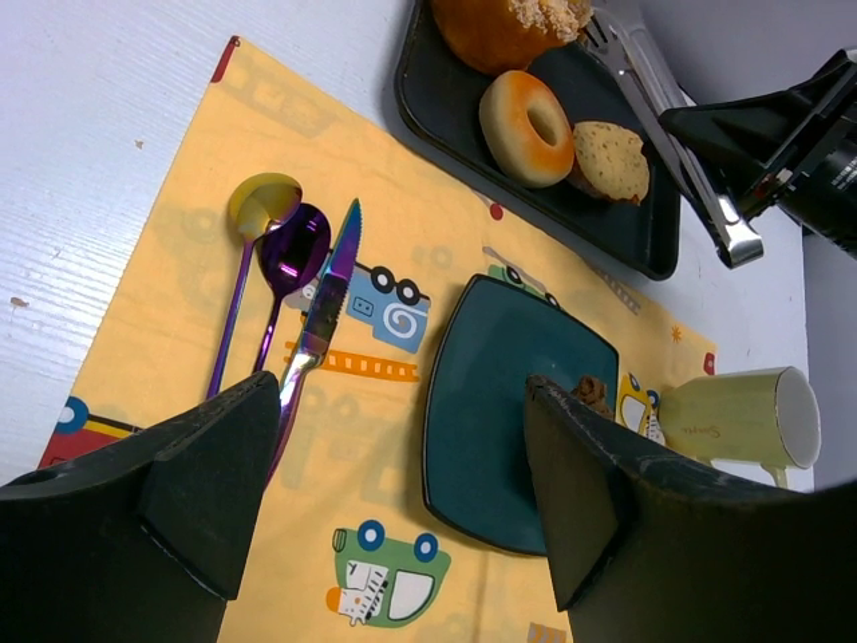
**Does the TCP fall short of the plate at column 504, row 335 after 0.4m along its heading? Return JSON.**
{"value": false}

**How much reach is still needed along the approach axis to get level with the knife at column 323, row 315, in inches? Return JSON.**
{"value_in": 5.2}

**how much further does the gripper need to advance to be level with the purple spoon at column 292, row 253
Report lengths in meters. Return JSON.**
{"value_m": 0.147}

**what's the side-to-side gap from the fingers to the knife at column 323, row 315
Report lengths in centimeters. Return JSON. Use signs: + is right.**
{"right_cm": -5.5}

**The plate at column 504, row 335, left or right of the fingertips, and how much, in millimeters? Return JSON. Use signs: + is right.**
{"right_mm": 68}

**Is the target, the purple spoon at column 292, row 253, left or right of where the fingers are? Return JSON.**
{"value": "left"}

